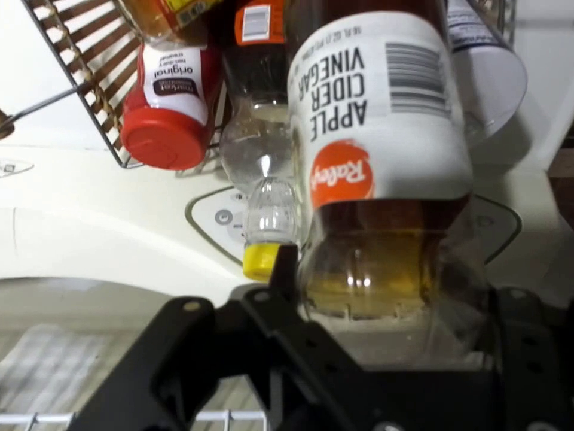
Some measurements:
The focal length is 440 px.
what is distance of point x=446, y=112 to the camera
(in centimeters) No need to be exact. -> 13cm.
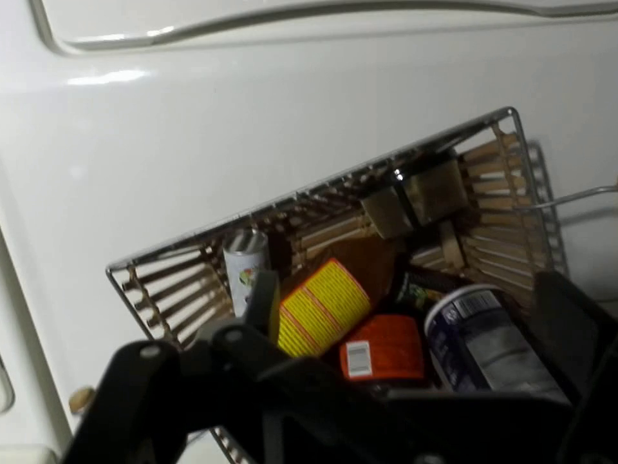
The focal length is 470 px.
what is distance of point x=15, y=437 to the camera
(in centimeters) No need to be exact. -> 56cm.
